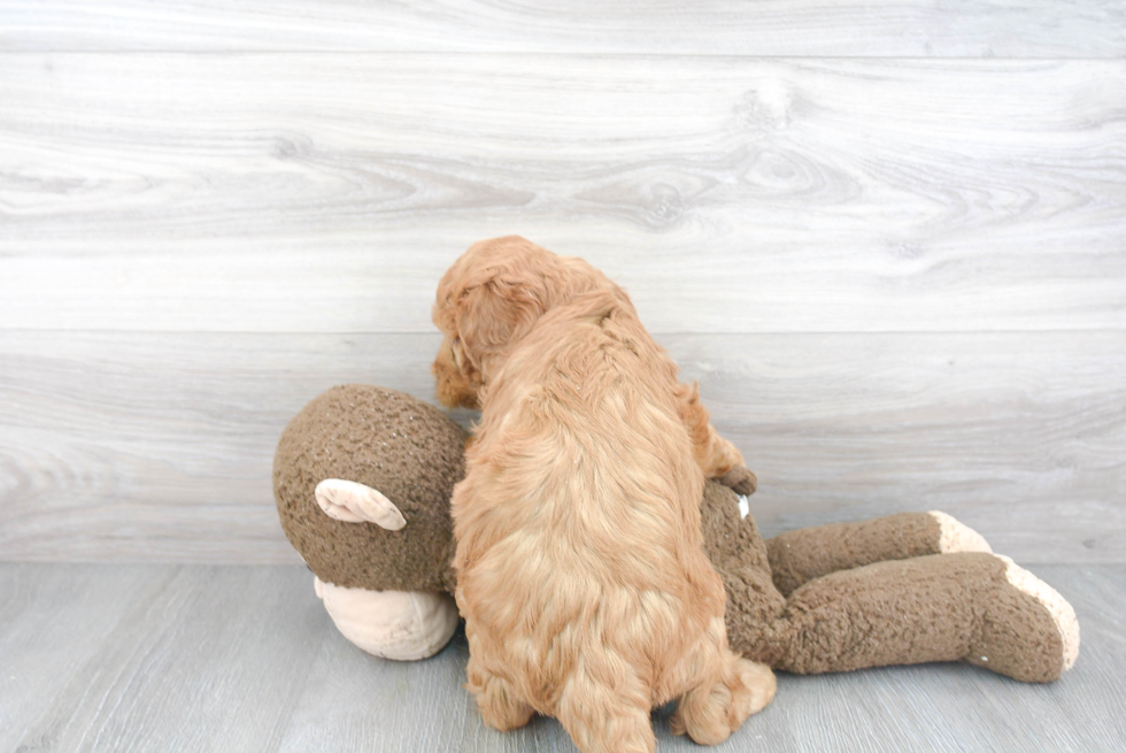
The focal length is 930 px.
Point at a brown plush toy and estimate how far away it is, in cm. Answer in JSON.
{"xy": [773, 586], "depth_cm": 70.4}
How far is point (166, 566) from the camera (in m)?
0.880
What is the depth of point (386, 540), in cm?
68.0
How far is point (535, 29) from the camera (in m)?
0.753
